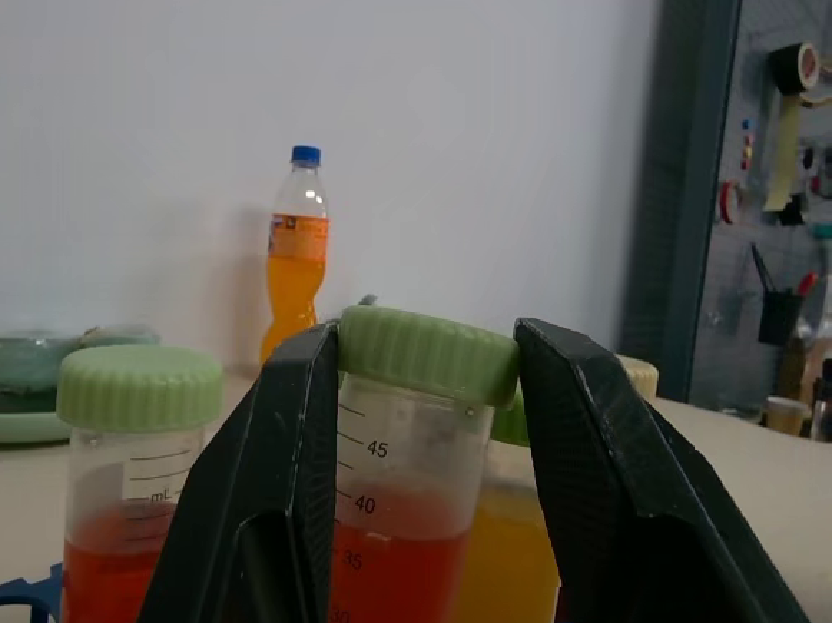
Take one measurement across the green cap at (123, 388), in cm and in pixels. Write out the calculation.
Real size: about 3.2 cm
Edge pixels: (59, 388), (221, 388)
Size in the image = 221 - 59 = 162 px
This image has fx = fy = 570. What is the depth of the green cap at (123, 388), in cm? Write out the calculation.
Depth = focal length * real size / size in the image = 570 * 3.2 / 162 = 11.3 cm
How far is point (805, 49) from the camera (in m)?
1.227
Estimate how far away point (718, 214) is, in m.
1.145
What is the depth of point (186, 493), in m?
0.066
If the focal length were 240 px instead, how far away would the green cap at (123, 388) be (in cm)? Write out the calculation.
Depth = focal length * real size / size in the image = 240 * 3.2 / 162 = 4.7 cm
